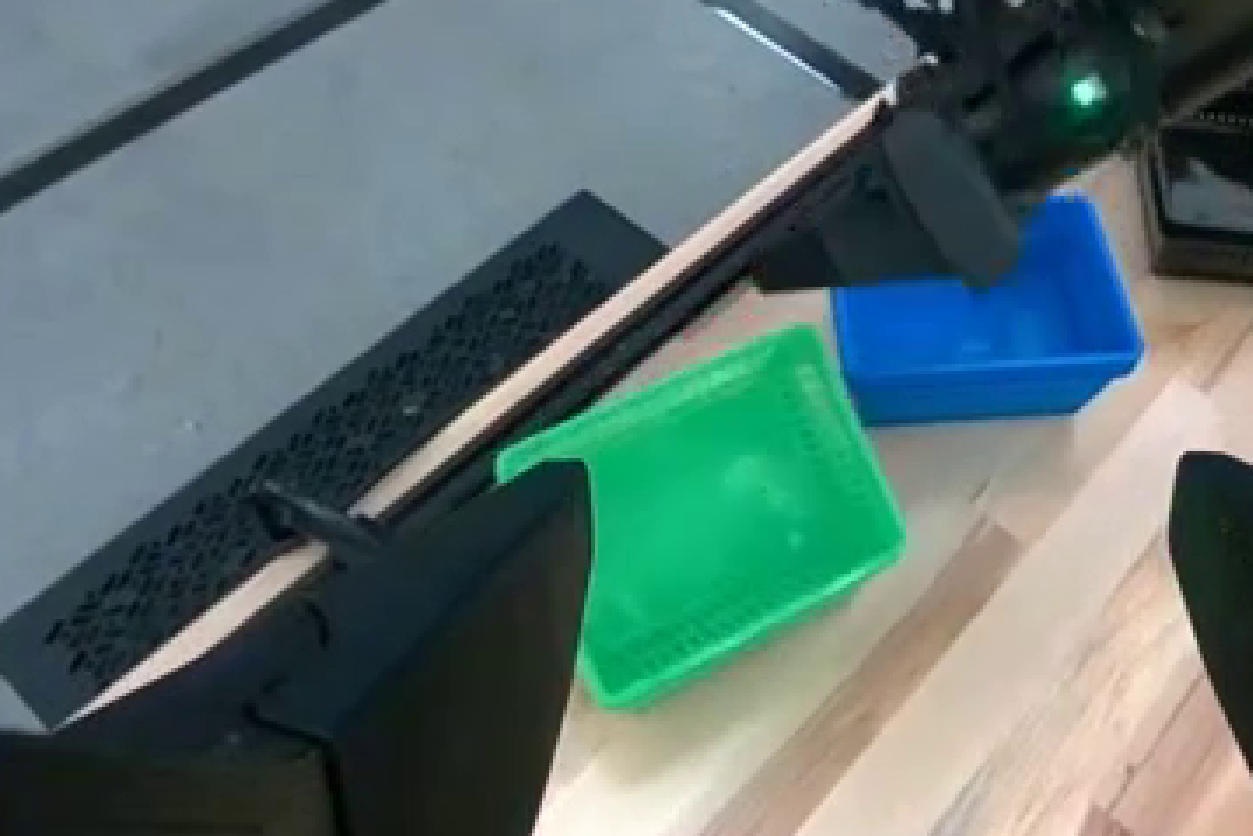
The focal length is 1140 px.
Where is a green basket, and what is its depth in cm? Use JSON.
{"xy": [747, 512], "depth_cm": 58.4}
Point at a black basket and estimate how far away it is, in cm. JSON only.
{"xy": [1244, 190], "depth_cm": 74.6}
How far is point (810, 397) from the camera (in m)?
0.575
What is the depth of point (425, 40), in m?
2.099
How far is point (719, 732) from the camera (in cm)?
52.1
